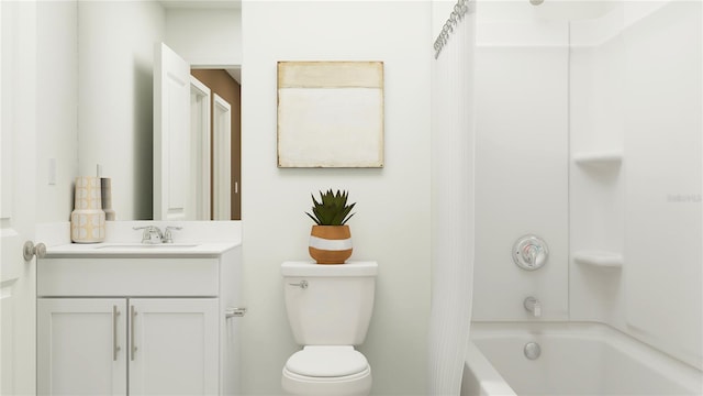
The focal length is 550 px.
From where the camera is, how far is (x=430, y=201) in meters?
2.56

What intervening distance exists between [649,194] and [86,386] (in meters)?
2.29

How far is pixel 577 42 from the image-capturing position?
2.49 meters

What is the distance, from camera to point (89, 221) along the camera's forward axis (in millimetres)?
2434

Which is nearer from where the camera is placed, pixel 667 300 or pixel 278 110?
pixel 667 300

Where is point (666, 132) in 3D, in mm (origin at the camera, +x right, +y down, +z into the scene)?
(1159, -241, 2029)

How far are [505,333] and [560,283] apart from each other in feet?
1.11

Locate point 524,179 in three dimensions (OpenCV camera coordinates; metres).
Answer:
(0.79, -0.08, 2.50)

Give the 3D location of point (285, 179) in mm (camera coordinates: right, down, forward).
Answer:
(-309, -84, 2562)

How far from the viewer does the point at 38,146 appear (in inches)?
88.3

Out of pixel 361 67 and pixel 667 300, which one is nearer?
pixel 667 300

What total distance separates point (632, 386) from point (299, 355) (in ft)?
4.28

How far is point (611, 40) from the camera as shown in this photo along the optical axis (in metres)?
2.41

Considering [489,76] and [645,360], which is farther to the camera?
[489,76]

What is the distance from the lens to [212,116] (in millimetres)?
2574

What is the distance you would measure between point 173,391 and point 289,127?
1.22 m

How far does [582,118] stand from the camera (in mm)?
2486

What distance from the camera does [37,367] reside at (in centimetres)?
211

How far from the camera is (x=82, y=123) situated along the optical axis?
255 cm

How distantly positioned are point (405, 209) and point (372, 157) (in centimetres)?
28

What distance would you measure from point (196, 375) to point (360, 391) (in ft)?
2.09
